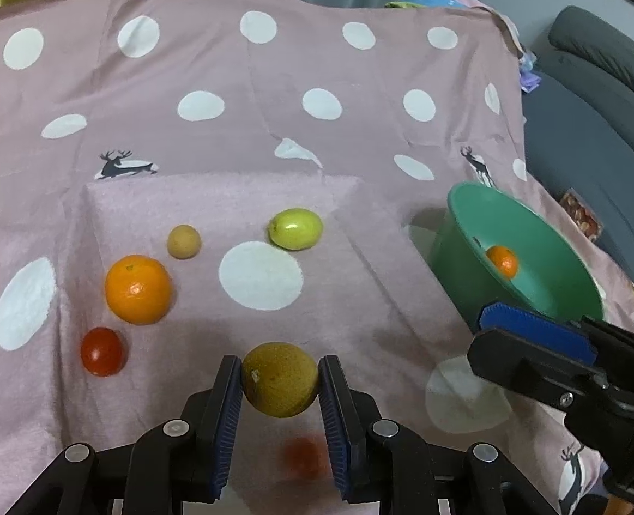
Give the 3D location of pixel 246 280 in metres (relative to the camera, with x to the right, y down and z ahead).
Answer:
(-0.055, 0.018, 0.257)

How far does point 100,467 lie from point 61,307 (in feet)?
0.48

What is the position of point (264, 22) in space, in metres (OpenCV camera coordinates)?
(-0.078, -0.412, 0.475)

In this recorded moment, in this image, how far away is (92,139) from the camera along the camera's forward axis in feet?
1.09

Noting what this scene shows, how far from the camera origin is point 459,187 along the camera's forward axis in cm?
31.0

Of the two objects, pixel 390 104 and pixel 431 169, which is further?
pixel 390 104

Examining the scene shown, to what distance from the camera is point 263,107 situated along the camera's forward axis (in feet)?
1.54

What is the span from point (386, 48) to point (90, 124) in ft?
1.79

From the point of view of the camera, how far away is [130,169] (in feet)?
1.00

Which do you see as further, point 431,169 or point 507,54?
point 507,54

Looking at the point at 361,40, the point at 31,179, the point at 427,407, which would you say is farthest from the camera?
the point at 361,40

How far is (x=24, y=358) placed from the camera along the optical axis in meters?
0.13

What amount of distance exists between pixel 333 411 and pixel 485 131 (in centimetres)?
69.6

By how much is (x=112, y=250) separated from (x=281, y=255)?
0.462 ft

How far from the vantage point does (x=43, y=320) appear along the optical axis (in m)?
0.15

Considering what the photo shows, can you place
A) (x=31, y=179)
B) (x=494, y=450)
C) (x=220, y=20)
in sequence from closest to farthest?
(x=494, y=450) → (x=31, y=179) → (x=220, y=20)

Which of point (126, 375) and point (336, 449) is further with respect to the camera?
point (126, 375)

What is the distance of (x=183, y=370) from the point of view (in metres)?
0.19

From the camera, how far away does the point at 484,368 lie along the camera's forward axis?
9.7 centimetres

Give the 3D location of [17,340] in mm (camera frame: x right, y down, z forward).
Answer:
(-185, 50, 142)

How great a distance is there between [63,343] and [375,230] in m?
0.27

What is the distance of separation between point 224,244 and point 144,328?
0.10 metres

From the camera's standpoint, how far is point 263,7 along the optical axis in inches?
18.46
